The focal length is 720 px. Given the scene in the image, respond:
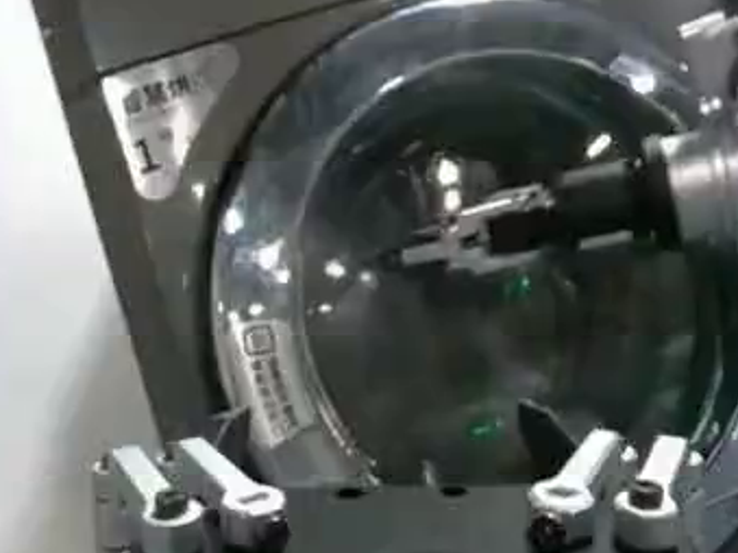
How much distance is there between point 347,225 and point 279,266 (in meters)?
0.09

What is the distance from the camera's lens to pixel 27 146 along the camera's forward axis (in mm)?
1445

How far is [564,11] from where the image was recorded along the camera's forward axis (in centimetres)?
68.0

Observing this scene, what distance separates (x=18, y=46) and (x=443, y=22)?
1.17 m

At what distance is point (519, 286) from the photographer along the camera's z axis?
0.72 metres

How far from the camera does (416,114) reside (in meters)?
0.68

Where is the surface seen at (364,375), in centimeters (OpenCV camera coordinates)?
(-0.4, 9.3, 68.2)

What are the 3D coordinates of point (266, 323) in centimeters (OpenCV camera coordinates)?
(-8.7, 4.0, 61.5)

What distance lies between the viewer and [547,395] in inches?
28.17

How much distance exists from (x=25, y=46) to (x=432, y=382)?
4.078 feet

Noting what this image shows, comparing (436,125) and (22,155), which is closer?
(436,125)

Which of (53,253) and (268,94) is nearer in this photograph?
(268,94)

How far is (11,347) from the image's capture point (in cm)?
138.4

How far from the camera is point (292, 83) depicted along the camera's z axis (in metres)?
0.64

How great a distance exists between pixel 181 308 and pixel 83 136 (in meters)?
0.19

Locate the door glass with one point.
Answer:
(530,349)

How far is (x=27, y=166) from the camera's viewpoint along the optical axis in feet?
4.72
